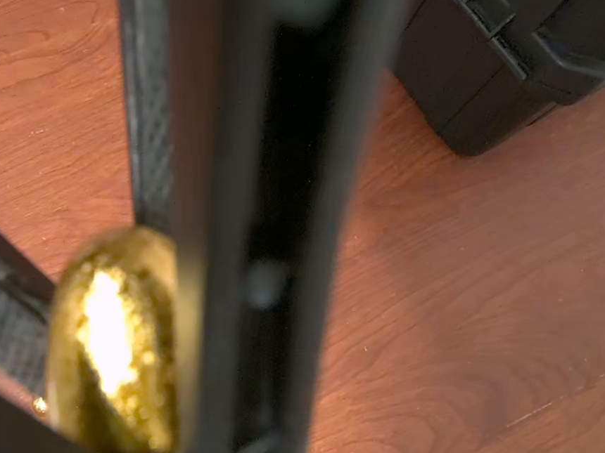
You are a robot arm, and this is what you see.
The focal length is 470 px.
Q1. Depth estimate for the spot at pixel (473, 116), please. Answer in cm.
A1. 37.7

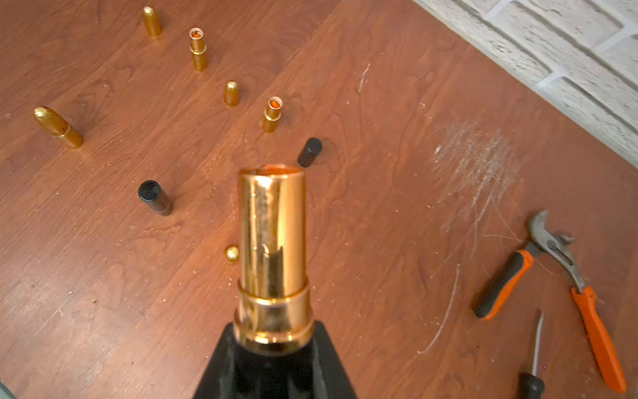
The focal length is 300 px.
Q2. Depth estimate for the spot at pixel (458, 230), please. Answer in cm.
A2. 43.4

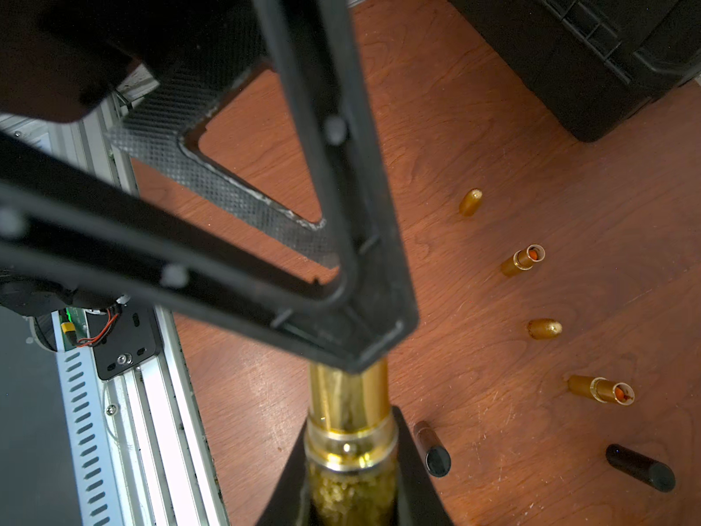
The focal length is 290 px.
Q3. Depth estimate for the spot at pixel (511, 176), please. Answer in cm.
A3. 35.1

